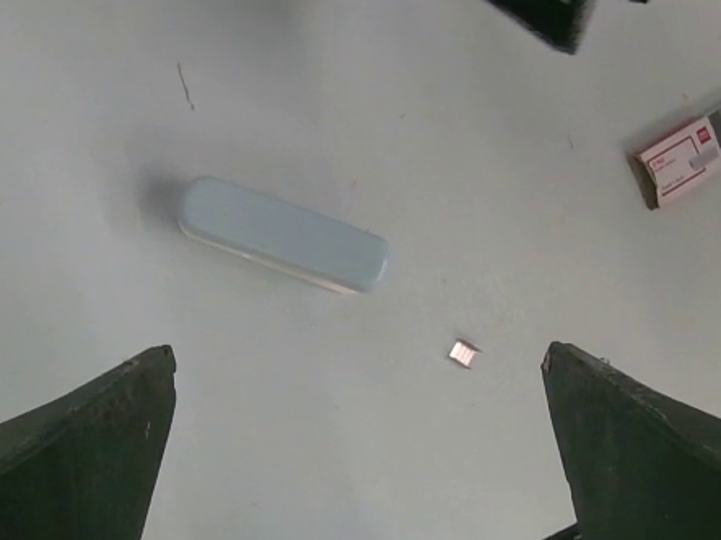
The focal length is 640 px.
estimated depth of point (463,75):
15 in
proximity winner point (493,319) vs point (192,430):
Point (192,430)
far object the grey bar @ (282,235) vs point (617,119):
Point (617,119)
